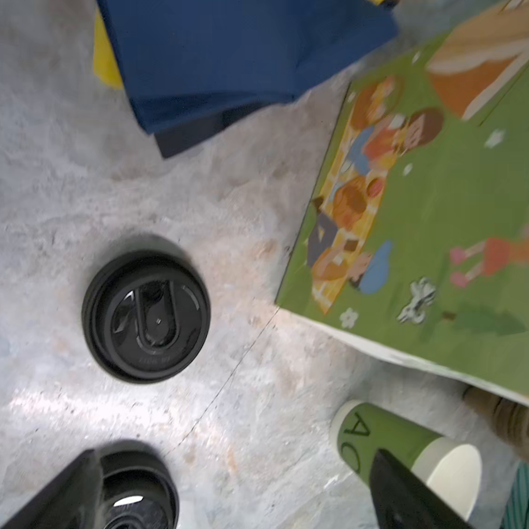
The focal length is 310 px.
**To pick up the black round plastic sip lid located at (147, 307), how wide is it across? A rough figure will do. Tell me briefly.**
83mm

**Could you tell me how far apart the black round plastic sip lid located at (147, 307) and the olive-green cup located at (367, 428) really are? A rough figure will do. Tell me briefly.**
Looks like 240mm.

**Where along the depth axis is the black round plastic sip lid located at (147, 307), counting from the camera? A rough figure will do. Tell me briefly.**
209mm, roughly.

**Tell me the distance from the viewpoint to the olive-green cup. A rough figure will do. Tell me briefly.**
It's 304mm away.

